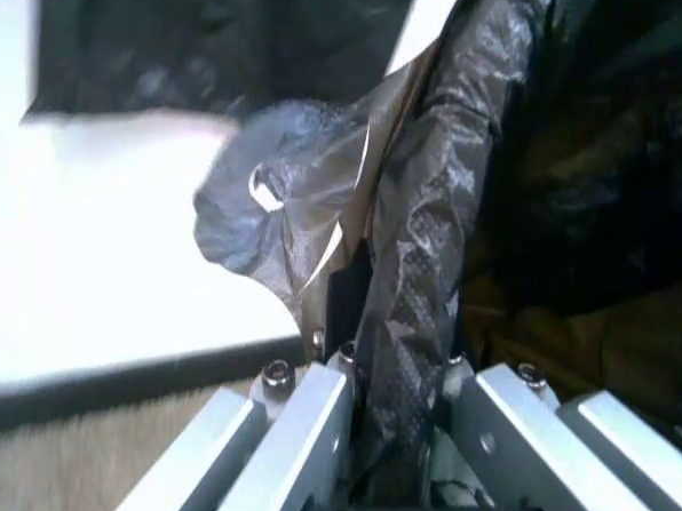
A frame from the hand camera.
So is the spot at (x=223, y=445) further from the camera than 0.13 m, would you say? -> No.
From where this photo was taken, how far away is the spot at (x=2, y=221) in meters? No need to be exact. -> 0.30
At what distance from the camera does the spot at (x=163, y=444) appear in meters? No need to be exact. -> 0.46
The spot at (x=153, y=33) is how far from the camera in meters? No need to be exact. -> 0.26
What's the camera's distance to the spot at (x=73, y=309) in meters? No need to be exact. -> 0.37
